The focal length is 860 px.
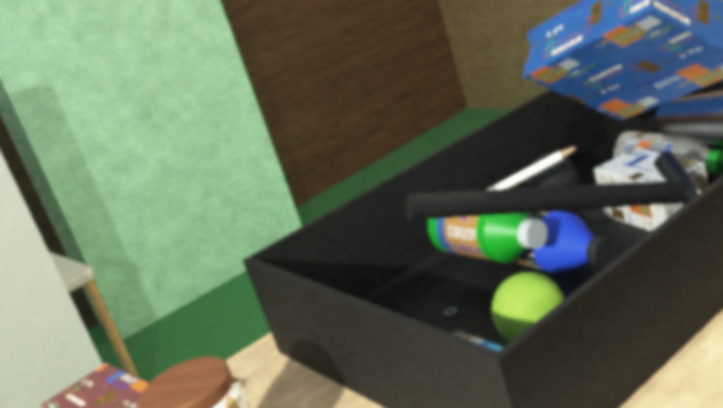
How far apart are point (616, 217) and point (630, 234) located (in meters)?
0.047

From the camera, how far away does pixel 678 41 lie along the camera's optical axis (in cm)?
88.8

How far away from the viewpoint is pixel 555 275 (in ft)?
3.085

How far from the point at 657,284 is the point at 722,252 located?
10.1 centimetres

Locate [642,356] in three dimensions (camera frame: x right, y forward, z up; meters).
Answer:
(0.241, 0.721, -0.131)

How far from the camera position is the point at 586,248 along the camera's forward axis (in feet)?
2.894

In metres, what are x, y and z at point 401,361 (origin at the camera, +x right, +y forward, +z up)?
(0.036, 0.748, -0.136)

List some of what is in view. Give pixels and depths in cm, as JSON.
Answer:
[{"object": "bottle", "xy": [488, 236], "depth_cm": 88.1}, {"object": "cup", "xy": [713, 118], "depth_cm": 94.4}]

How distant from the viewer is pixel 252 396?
3.022 feet

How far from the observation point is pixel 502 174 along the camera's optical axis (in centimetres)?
113.8

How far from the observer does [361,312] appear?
768mm

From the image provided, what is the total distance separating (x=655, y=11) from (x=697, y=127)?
18.7 cm

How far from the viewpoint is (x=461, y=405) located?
697 millimetres

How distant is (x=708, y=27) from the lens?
2.900ft
